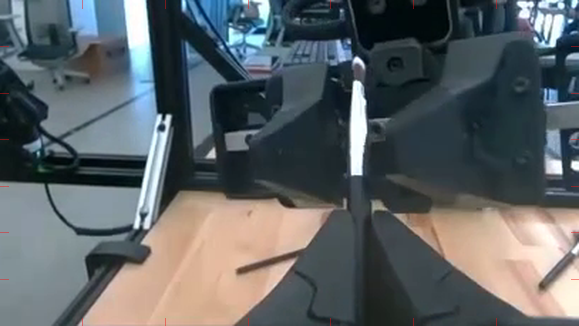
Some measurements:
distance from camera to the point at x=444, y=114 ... 13.4 centimetres
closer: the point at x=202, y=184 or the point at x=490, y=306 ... the point at x=490, y=306
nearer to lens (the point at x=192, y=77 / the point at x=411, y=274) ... the point at x=411, y=274
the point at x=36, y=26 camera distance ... 393.0 centimetres
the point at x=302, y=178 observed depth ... 15.5 centimetres
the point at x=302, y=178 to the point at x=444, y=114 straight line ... 5.0 centimetres
